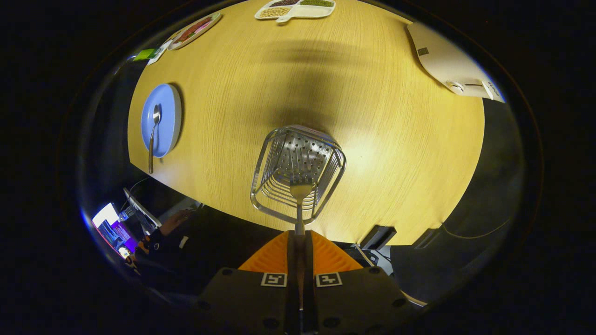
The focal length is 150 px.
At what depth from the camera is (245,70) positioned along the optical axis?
18.0 cm

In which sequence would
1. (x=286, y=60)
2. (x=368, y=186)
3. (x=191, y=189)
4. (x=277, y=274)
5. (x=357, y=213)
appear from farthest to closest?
(x=191, y=189) > (x=357, y=213) > (x=368, y=186) > (x=286, y=60) > (x=277, y=274)

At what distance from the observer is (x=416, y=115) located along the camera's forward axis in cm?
16.5

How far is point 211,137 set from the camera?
237 millimetres

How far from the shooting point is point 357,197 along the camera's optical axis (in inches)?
9.80

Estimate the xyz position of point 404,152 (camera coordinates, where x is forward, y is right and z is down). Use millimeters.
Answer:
(196, 158, -37)

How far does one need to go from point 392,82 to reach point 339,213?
27.0cm

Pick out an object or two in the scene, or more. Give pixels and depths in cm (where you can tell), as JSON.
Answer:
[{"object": "wire cutlery holder", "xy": [298, 172]}, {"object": "wooden table", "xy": [382, 153], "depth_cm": 20.6}, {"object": "patterned plate", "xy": [193, 30]}, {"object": "blue plate", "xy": [163, 104]}, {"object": "fork", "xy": [301, 200]}]

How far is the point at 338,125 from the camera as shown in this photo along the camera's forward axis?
0.201m

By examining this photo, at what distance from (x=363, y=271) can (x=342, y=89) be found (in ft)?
0.747

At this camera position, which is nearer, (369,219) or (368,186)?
(368,186)

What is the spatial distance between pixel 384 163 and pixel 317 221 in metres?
0.174

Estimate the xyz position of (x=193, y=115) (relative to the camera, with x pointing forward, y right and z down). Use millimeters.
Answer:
(224, -216, -132)

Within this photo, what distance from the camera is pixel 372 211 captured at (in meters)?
0.257

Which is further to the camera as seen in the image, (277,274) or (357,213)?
(357,213)

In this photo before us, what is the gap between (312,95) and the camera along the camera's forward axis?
0.187m

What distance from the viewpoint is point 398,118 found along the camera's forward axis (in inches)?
6.90

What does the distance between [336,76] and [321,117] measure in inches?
3.02
